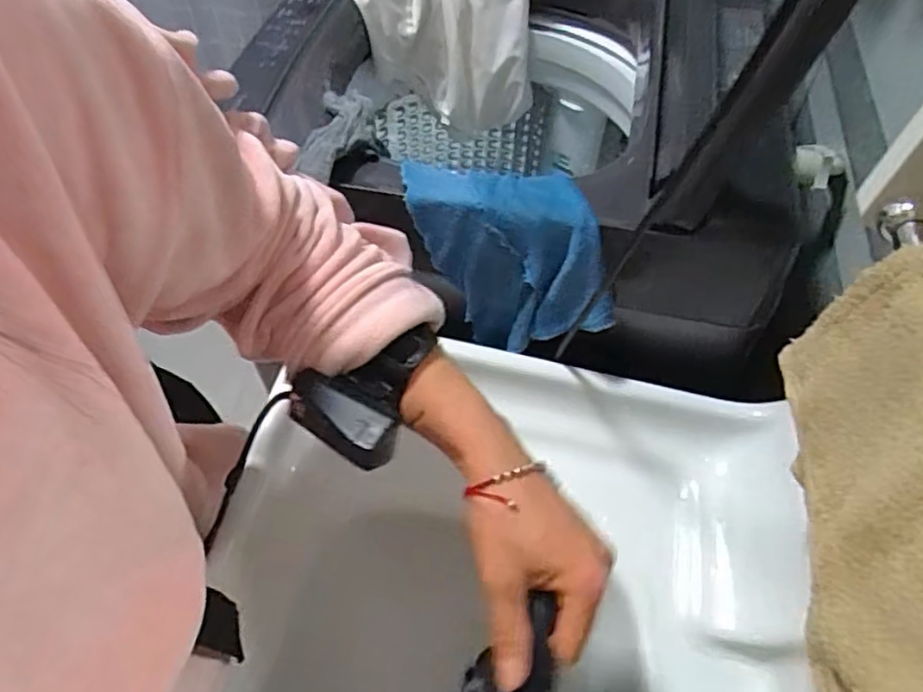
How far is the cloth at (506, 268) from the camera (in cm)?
56.9
